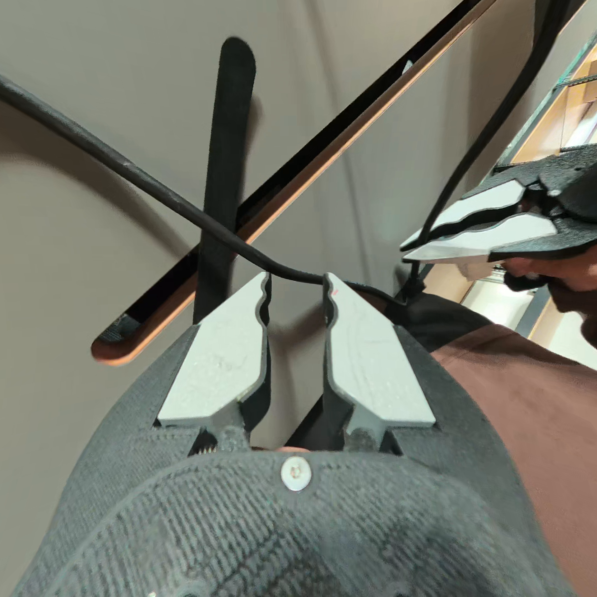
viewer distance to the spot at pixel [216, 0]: 11.4 cm
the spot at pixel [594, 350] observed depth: 142.6 cm
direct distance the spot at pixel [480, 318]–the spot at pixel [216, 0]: 35.0 cm
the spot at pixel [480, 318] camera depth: 29.6 cm
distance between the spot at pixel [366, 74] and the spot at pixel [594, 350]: 211.0 cm
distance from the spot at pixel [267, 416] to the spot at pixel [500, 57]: 43.3 cm
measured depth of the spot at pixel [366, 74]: 17.3 cm
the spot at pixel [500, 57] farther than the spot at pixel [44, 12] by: 18.1 cm
